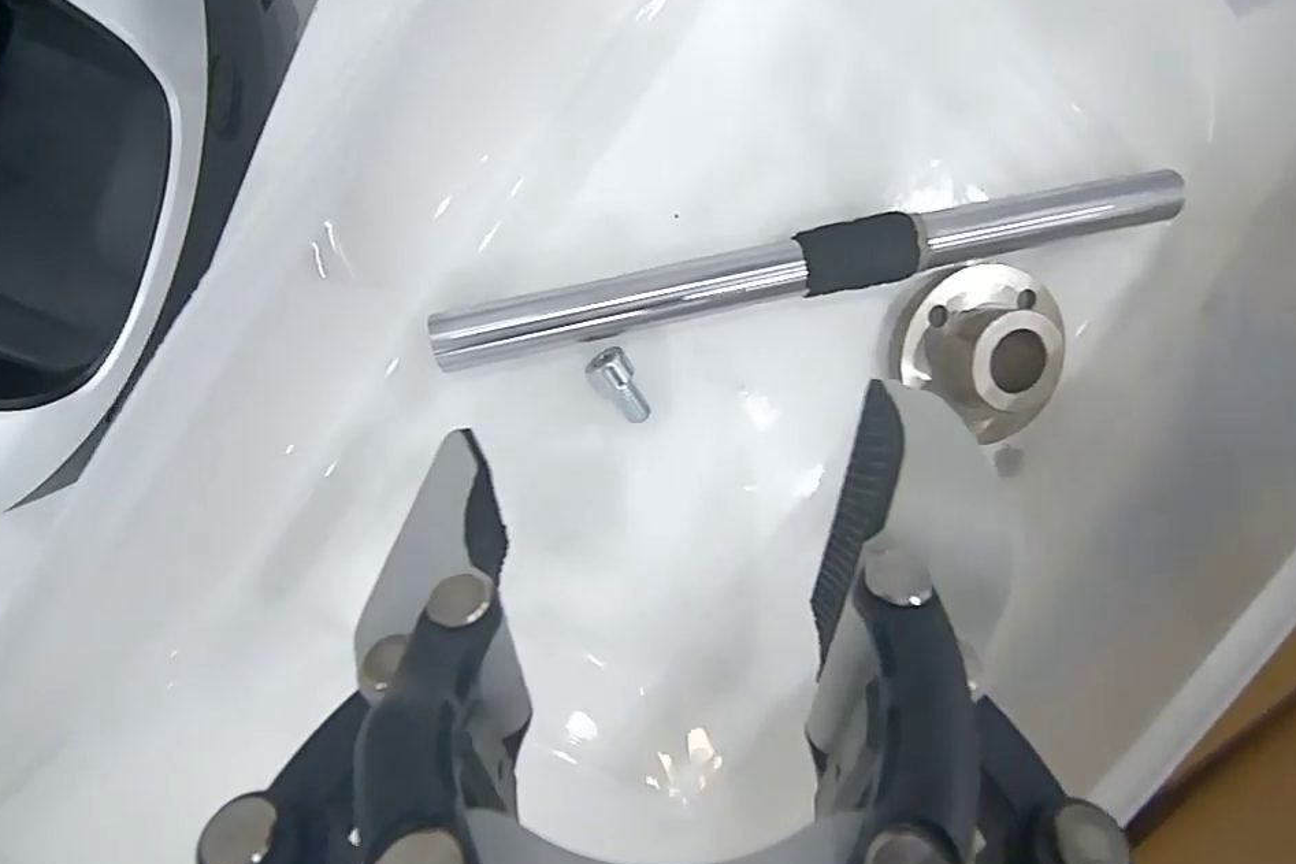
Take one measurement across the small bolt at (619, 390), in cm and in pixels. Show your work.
True size ≈ 2.4 cm
Edges: (601, 353), (635, 423)
Size in the image = √((635 − 601)² + (423 − 353)²) = 78 px
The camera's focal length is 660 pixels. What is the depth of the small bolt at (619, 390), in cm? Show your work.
Distance from the camera = focal length × true size / size in the image = 660 × 2.4 / 78 = 20.3 cm
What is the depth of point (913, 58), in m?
0.193
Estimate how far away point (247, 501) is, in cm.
18.6
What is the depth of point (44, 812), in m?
0.194
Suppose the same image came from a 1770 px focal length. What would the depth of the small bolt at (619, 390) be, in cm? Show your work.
Distance from the camera = focal length × true size / size in the image = 1770 × 2.4 / 78 = 54.5 cm
